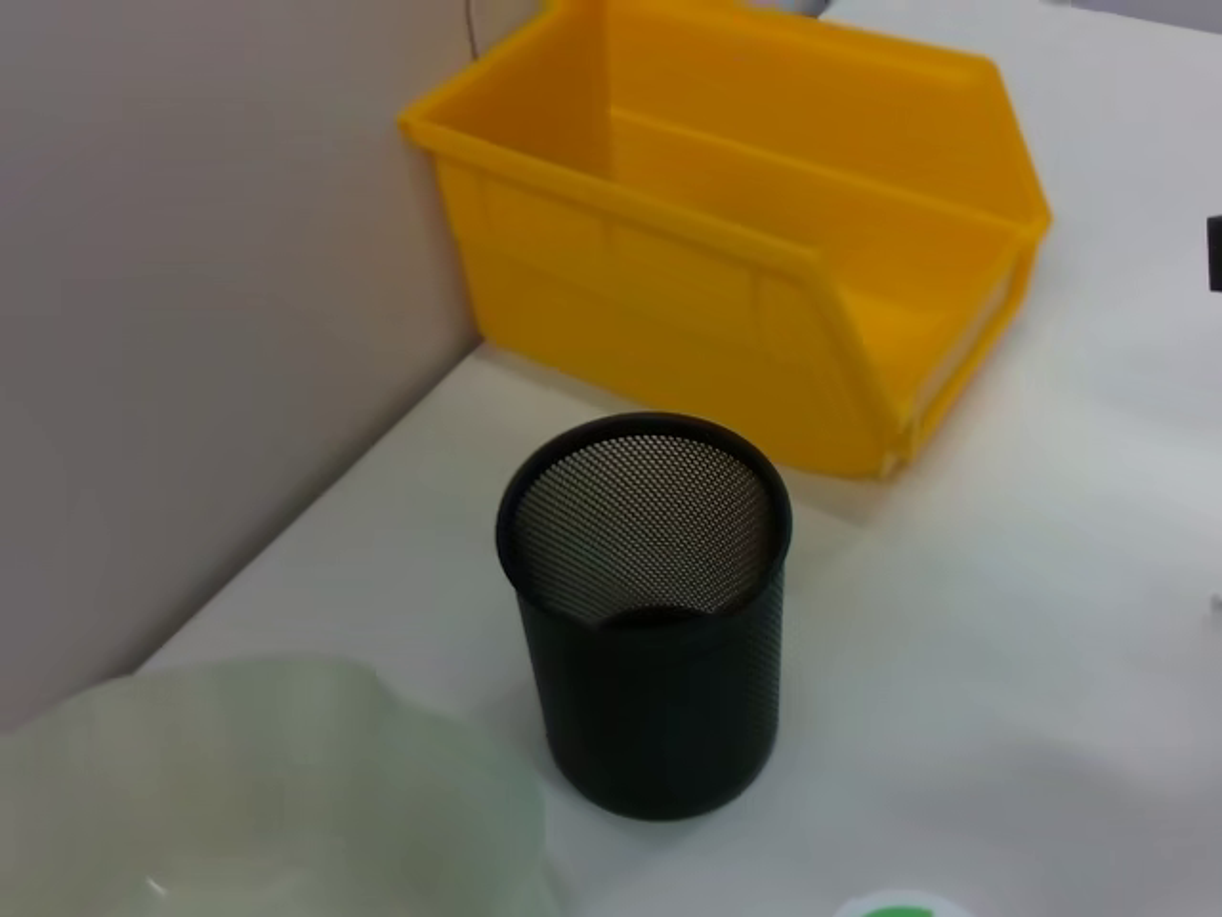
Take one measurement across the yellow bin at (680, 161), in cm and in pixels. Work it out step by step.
Real size ~ 24.5 cm
Opposite edges: (435, 158), (1022, 293)
Size in the image = sqrt((1022 - 435)**2 + (293 - 158)**2) = 602 px
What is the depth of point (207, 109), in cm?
37.8
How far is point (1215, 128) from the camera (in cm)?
61.1
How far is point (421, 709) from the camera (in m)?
0.343
